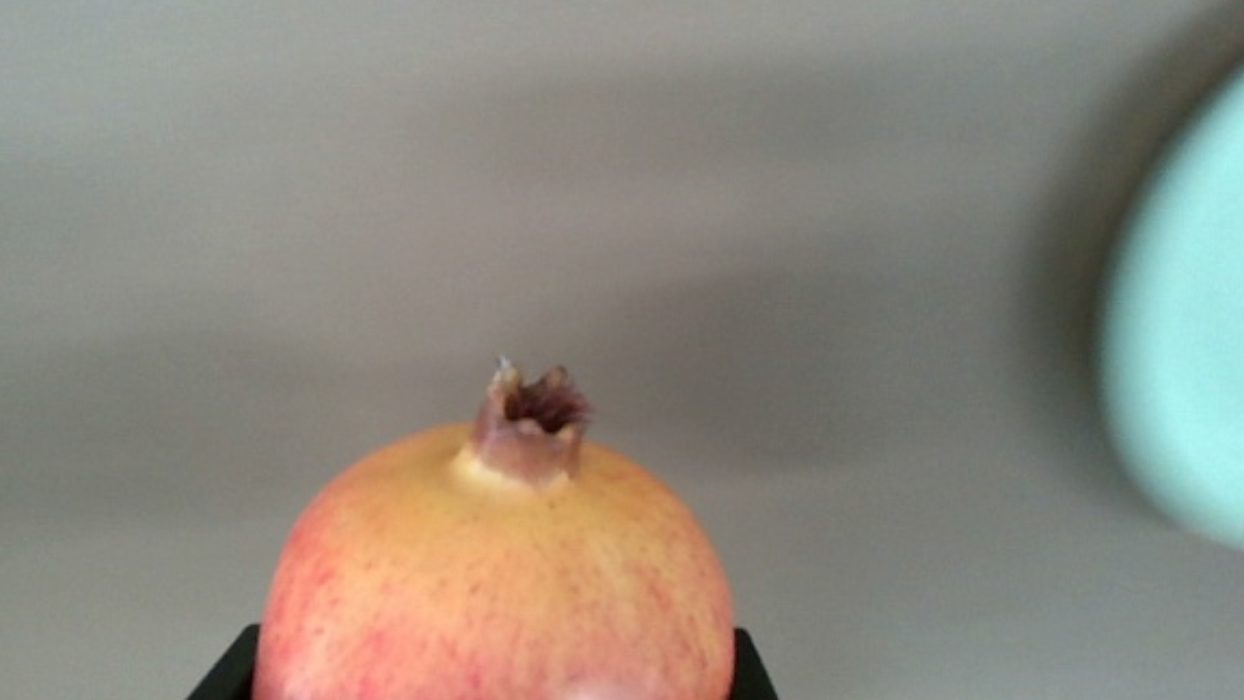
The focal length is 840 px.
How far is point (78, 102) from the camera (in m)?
0.259
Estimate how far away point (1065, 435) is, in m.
0.320
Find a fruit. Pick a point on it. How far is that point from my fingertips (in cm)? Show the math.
Where the fingertips would meet: at (503, 657), depth ≈ 16.4 cm
Fruit: at (497, 640), depth ≈ 10.3 cm
Forward = object depth - fingertip depth = 10.3 - 16.4 = -6.1 cm
Right of the fingertips ≈ 0.3 cm
Down from the fingertips ≈ -2.4 cm
Total distance = √(forward² + right² + down²) = √((-6.1)² + 0.3² + (-2.4)²) = 6.6 cm
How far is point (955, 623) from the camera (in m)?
0.351
